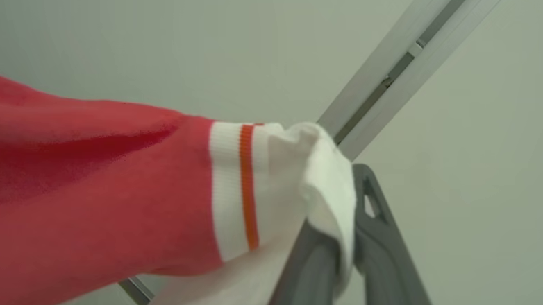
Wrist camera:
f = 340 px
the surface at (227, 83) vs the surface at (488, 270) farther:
the surface at (227, 83)
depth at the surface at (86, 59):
67 cm
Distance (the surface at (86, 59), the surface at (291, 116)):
40 cm
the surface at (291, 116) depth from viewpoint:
53 cm
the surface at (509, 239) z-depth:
42 cm
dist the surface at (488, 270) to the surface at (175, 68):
57 cm
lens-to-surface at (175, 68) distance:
60 cm
